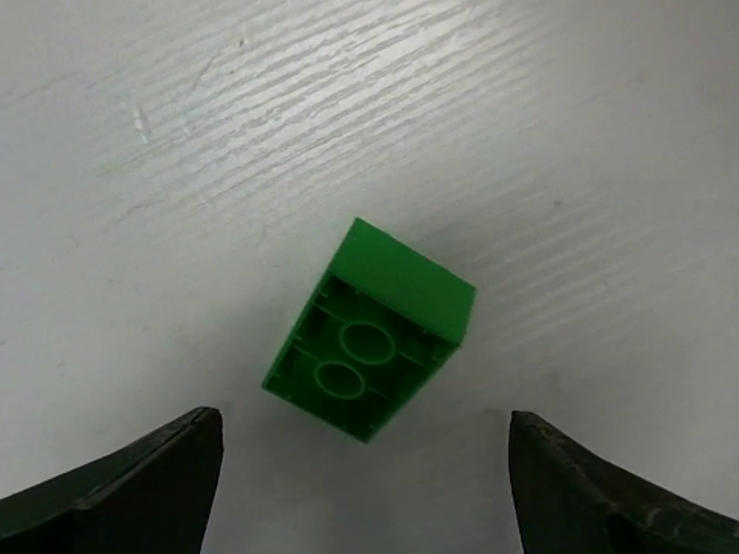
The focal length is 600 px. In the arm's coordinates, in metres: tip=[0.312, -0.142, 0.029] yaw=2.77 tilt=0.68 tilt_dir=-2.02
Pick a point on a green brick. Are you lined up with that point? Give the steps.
Green brick: at (384, 319)
Spot straight below the gripper: (362, 421)
Error right in the picture ≈ 0.004 m
Error up in the picture ≈ 0.028 m
Picture right, in the arm's axes = (cos(yaw), sin(yaw)) = (cos(2.77), sin(2.77)) = (-0.932, 0.363)
Picture up, in the arm's axes = (-sin(yaw), cos(yaw)) = (-0.363, -0.932)
Move = error right × picture right + error up × picture up = 0.004 × (-0.932, 0.363) + 0.028 × (-0.363, -0.932) = (-0.014, -0.025) m
New position = tip + move = (0.312, -0.142) + (-0.014, -0.025) = (0.298, -0.167) m
Length of the move = √((-0.014)² + (-0.025)²) = 0.029 m
Lined up (within 0.02 m)? 0.029 ≥ 0.02, so no
